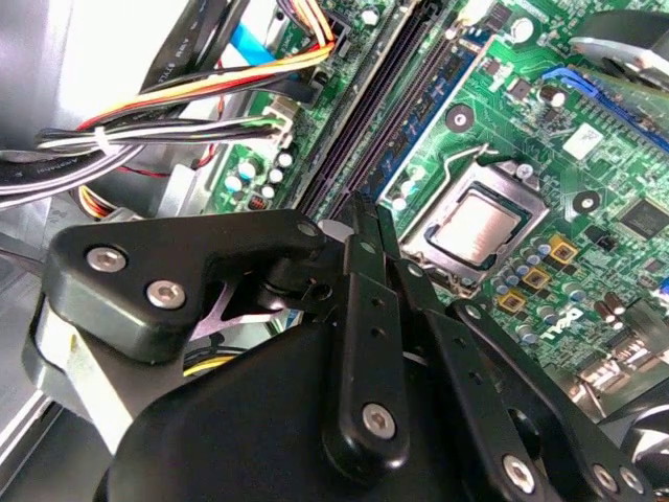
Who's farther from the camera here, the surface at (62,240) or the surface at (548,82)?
The surface at (548,82).
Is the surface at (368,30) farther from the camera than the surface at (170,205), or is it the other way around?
The surface at (170,205).
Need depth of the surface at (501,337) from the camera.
11.6 cm.
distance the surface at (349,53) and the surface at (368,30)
1.2 cm.
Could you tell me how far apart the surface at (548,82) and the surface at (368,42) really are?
7.5 cm.
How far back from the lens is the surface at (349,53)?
16.5 cm.
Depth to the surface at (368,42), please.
15.9 cm.
